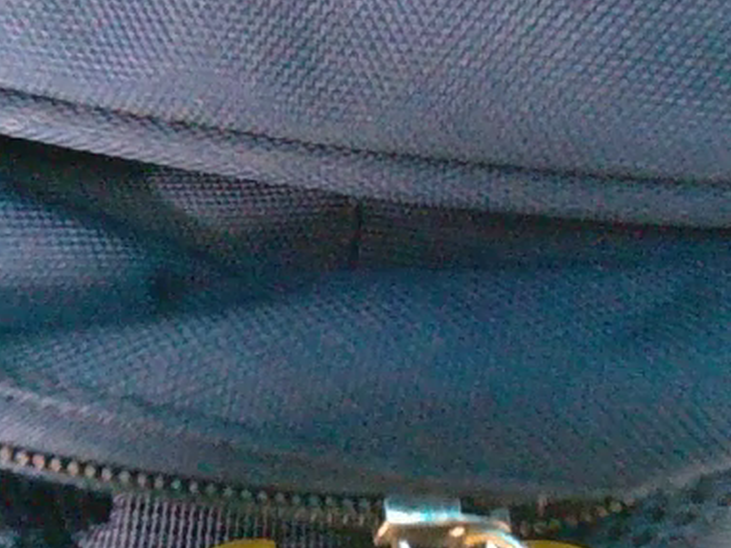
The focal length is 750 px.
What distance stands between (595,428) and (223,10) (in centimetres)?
5.4

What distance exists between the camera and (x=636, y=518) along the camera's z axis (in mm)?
90

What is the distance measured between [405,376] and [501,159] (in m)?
0.024

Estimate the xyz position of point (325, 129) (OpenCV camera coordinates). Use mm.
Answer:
(-4, -14, 74)

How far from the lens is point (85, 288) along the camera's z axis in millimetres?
84

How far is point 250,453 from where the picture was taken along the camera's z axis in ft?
0.266

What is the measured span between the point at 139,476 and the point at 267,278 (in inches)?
1.04

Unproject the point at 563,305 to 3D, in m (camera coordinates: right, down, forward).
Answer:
(0.021, 0.003, 0.080)

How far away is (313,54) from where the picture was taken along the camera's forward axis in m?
0.070

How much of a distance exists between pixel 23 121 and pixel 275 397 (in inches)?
1.51

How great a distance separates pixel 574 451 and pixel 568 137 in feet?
0.103

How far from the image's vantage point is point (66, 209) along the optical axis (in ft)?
0.285

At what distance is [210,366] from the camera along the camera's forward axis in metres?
0.079

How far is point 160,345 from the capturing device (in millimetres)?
81

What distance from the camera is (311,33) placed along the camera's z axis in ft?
0.227

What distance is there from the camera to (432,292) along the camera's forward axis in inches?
3.24

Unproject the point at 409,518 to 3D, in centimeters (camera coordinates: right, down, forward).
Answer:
(0.5, 2.6, 7.9)

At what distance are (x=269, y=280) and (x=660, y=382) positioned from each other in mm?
44
